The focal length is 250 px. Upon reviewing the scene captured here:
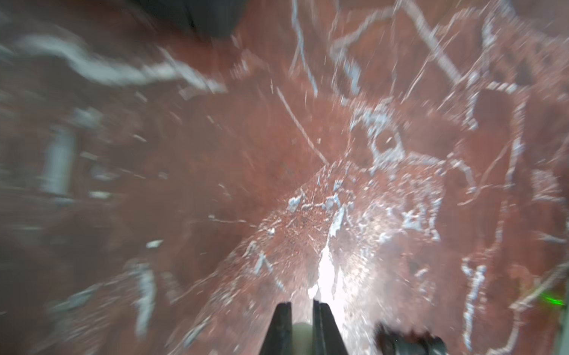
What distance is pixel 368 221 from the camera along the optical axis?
17.7 cm

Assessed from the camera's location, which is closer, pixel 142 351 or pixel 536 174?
pixel 142 351

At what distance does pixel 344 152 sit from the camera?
0.18 m

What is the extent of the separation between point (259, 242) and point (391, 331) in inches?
4.25

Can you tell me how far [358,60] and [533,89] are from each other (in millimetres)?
171

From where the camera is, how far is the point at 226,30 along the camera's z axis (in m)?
0.16

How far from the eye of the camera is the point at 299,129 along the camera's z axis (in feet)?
0.58

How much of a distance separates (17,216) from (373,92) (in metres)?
0.23

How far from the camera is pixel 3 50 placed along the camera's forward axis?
0.15 meters

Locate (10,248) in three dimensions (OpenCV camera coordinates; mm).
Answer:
(-144, 35, 145)

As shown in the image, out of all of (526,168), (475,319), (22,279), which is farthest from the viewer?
(526,168)

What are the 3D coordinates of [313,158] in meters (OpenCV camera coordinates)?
(0.021, -0.013, 0.175)

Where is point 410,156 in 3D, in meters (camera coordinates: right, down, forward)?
(0.097, -0.015, 0.187)

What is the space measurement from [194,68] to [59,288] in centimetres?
14.0

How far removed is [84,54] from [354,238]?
0.664 feet

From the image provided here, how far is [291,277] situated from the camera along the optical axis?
16.5cm

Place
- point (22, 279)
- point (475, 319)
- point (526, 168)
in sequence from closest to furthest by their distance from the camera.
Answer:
point (22, 279) → point (475, 319) → point (526, 168)

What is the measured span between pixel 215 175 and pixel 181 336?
89 mm

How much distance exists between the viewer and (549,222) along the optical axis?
20.0 cm

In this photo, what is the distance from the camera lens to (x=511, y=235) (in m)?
0.19

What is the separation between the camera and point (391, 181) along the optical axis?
182 millimetres

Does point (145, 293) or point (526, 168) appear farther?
point (526, 168)

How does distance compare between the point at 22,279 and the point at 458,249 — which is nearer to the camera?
the point at 22,279
